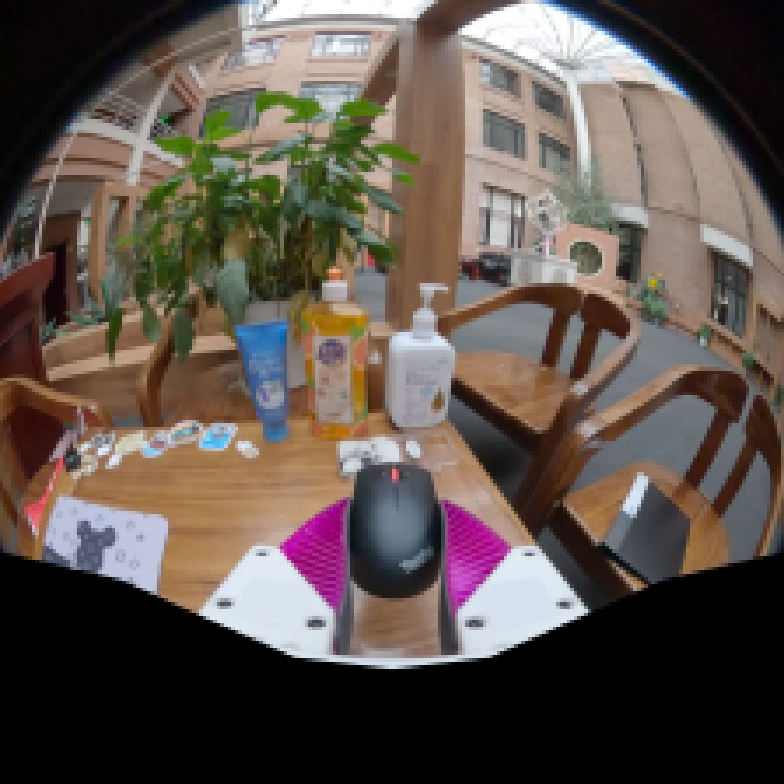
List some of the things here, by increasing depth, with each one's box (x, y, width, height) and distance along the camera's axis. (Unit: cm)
1. orange soap bottle: [301, 266, 70, 175]; 34.6 cm
2. blue squeeze tube: [234, 322, 56, 119]; 34.9 cm
3. sticker: [144, 430, 24, 28]; 36.0 cm
4. sticker: [168, 420, 35, 28]; 38.4 cm
5. sticker: [200, 424, 38, 28]; 38.8 cm
6. white pump bottle: [385, 284, 70, 143]; 40.6 cm
7. wooden chair: [438, 284, 202, 238]; 88.2 cm

